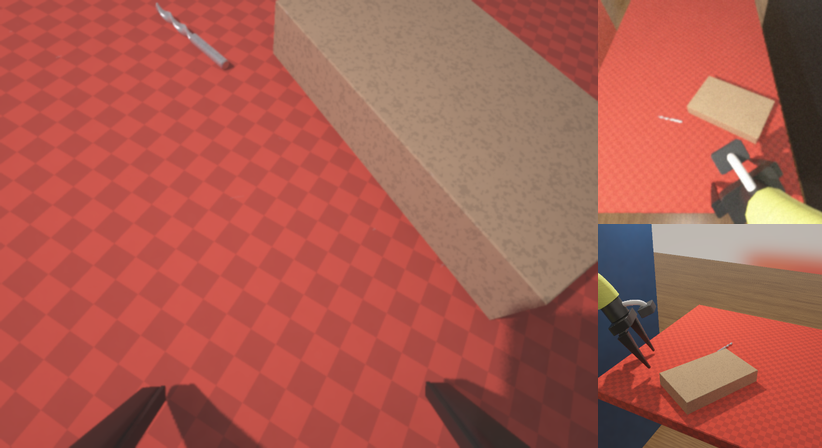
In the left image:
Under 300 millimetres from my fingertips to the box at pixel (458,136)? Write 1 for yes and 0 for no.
1
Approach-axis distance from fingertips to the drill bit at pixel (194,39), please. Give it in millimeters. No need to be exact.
Around 112 millimetres
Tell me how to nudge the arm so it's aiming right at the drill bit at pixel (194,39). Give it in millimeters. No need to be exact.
Left: 70 millimetres; up: 185 millimetres
